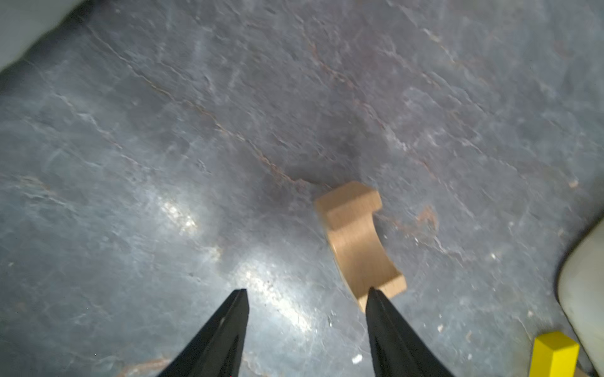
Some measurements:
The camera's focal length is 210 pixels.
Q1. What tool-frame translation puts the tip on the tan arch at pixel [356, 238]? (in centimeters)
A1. Right by 3.2 centimetres, then up by 0.2 centimetres, then forward by 3.9 centimetres.

